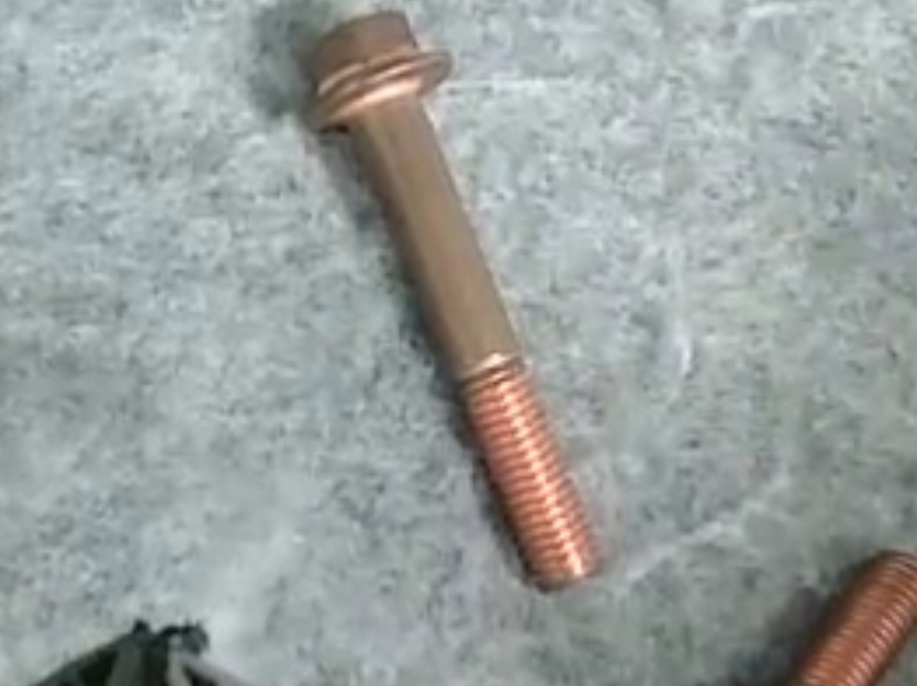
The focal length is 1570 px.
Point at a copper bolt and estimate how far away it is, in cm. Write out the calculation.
Position in the image: (372, 71)
Edges: (359, 18), (529, 577)
Span in pixels = √((529 - 359)² + (577 - 18)²) = 584 px
Real span ≈ 7.3 cm
Distance from the camera = focal length · real span / span in pixels = 1570 · 7.3 / 584 = 19.6 cm
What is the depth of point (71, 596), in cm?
18.0
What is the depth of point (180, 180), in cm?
19.8
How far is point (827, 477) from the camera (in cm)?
21.6
